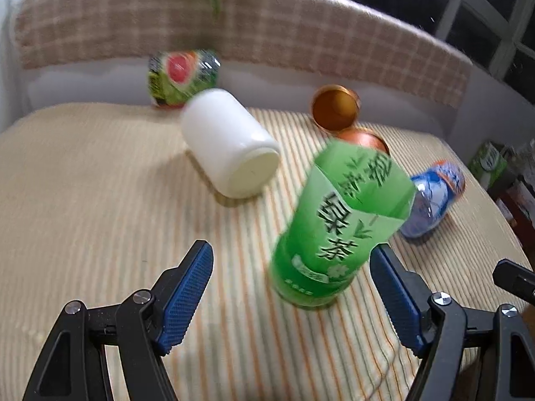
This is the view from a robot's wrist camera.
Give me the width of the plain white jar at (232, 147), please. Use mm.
Around 69 mm across.
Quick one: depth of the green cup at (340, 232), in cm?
Somewhere near 12.3 cm.
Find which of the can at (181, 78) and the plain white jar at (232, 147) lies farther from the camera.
The can.
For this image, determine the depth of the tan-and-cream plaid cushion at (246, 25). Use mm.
Estimated at 328 mm.
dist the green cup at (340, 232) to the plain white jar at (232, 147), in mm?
Around 126 mm.
